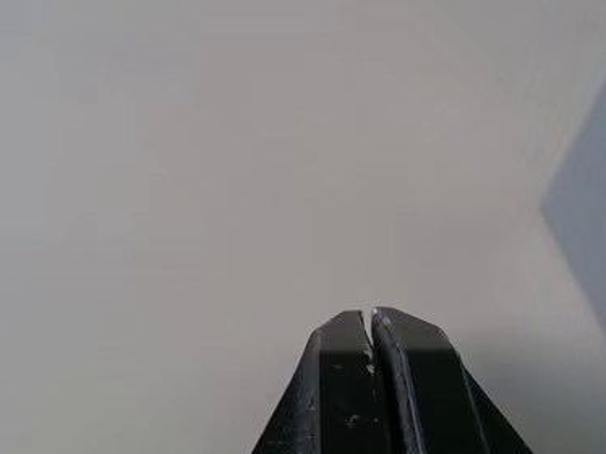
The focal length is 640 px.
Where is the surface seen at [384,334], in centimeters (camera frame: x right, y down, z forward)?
(1.0, 1.3, 7.8)

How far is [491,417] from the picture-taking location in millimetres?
66

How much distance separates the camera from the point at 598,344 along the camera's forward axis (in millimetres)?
114

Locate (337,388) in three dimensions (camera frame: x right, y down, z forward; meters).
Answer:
(0.004, 0.018, 0.069)

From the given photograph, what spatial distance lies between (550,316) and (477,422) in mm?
60

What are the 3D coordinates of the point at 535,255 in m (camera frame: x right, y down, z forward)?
(0.045, 0.006, 0.124)

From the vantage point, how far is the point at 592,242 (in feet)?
0.365

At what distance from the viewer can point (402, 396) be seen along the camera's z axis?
6.8 centimetres

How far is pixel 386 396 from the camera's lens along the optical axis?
7.2 centimetres

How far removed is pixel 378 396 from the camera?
0.225ft

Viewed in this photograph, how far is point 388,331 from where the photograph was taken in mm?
78

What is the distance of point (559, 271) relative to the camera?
0.399ft

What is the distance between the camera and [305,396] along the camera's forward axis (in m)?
0.071
